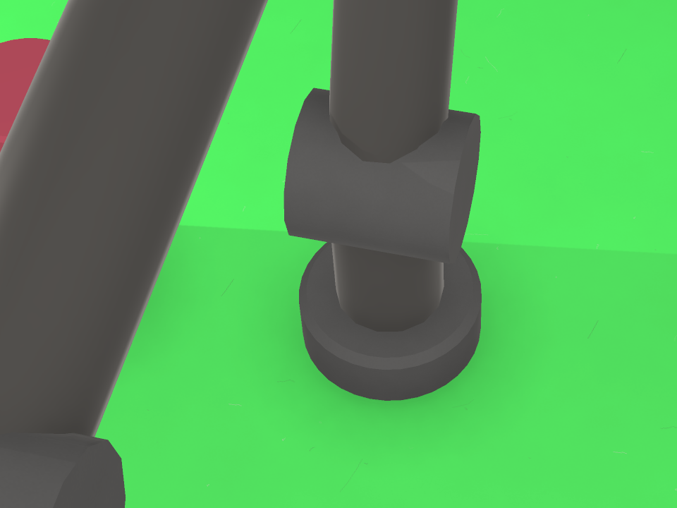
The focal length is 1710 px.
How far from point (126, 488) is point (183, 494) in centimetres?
2.7

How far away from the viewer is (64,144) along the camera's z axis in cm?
43.5

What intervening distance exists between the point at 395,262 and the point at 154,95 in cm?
31.9

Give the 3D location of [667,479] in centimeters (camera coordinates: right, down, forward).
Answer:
(15.0, 10.3, 78.0)

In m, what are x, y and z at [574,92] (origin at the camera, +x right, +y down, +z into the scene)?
(0.128, -0.087, 0.923)

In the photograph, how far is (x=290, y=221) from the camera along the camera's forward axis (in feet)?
2.394

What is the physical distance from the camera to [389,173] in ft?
2.324

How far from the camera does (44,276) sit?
16.60 inches

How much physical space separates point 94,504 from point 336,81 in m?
0.321

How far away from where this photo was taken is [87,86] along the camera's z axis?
0.442 m

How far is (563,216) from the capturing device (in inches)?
34.38

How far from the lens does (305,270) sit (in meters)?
0.822

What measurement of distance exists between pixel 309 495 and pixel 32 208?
38.2 centimetres

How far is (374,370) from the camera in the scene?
0.789 metres

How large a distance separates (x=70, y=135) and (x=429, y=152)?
0.292 metres

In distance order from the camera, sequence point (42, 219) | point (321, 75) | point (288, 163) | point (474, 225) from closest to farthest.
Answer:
point (42, 219)
point (288, 163)
point (474, 225)
point (321, 75)

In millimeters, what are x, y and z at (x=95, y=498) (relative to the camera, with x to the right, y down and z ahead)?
(-60, 60, 419)

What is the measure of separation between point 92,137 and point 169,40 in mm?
35

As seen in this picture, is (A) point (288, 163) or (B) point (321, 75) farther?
(B) point (321, 75)

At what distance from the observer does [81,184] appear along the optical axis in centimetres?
43.1

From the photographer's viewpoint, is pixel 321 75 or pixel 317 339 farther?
pixel 321 75

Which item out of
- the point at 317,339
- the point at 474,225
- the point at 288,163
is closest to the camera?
the point at 288,163
